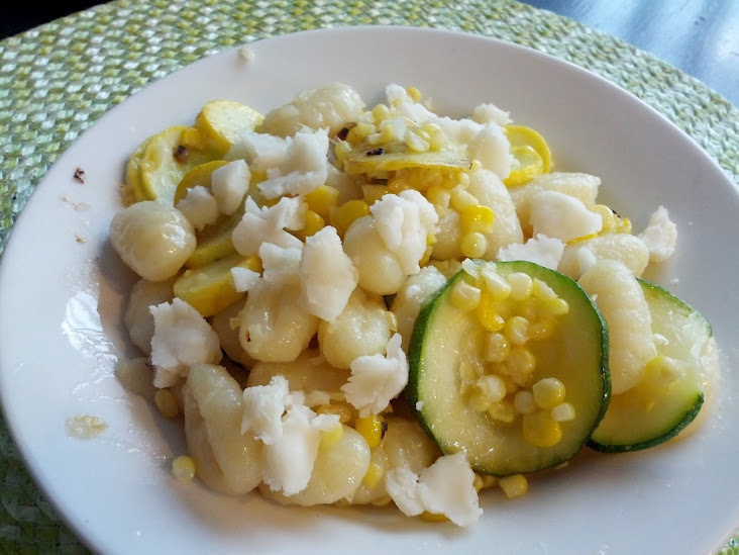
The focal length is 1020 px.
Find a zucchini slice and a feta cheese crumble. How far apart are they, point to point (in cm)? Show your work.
Zucchini slice: at (477, 356), depth ≈ 27.8 cm
Feta cheese crumble: at (284, 433), depth ≈ 25.3 cm
Difference in the image plane ≈ 5.3 cm
Depth difference = 27.8 - 25.3 = 2.5 cm
Total distance = √(difference in the image plane² + depth difference²) = √(5.3² + 2.5²) = 5.9 cm
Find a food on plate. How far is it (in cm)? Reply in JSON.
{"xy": [393, 305], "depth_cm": 28.7}
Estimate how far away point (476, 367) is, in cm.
27.7
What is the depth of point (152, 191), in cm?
31.8
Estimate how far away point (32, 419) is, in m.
0.26
